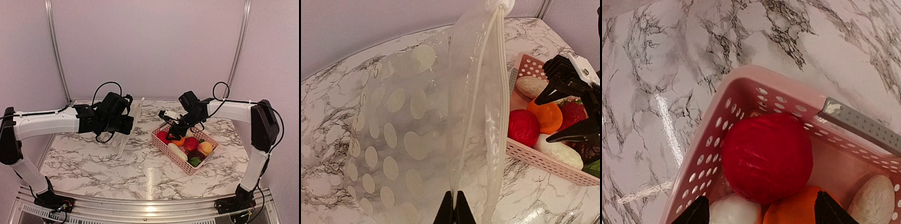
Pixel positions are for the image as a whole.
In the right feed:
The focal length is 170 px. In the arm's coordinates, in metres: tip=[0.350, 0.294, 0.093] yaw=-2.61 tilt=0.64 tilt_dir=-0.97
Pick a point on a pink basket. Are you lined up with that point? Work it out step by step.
Pink basket: pixel (715, 144)
Spot straight below the gripper: (761, 197)
Error right in the picture ≈ -0.037 m
Error up in the picture ≈ 0.037 m
Picture right, in the arm's axes = (cos(yaw), sin(yaw)) = (cos(-2.61), sin(-2.61)) = (-0.862, -0.507)
Picture up, in the arm's axes = (-sin(yaw), cos(yaw)) = (0.507, -0.862)
Move = error right × picture right + error up × picture up = -0.037 × (-0.862, -0.507) + 0.037 × (0.507, -0.862) = (0.051, -0.013) m
New position = tip + move = (0.350, 0.294) + (0.051, -0.013) = (0.401, 0.281) m
Length of the move = √(0.051² + (-0.013)²) = 0.053 m
Lined up (within 0.02 m)? 0.053 ≥ 0.02, so no
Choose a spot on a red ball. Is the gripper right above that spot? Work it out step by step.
Red ball: pixel (767, 158)
Spot straight below the gripper: (761, 197)
Error right in the picture ≈ 0.005 m
Error up in the picture ≈ 0.027 m
Picture right, in the arm's axes = (cos(yaw), sin(yaw)) = (cos(-2.61), sin(-2.61)) = (-0.862, -0.507)
Picture up, in the arm's axes = (-sin(yaw), cos(yaw)) = (0.507, -0.862)
Move = error right × picture right + error up × picture up = 0.005 × (-0.862, -0.507) + 0.027 × (0.507, -0.862) = (0.009, -0.026) m
New position = tip + move = (0.350, 0.294) + (0.009, -0.026) = (0.359, 0.268) m
Length of the move = √(0.009² + (-0.026)²) = 0.028 m
Lined up (within 0.02 m)? 0.028 ≥ 0.02, so no
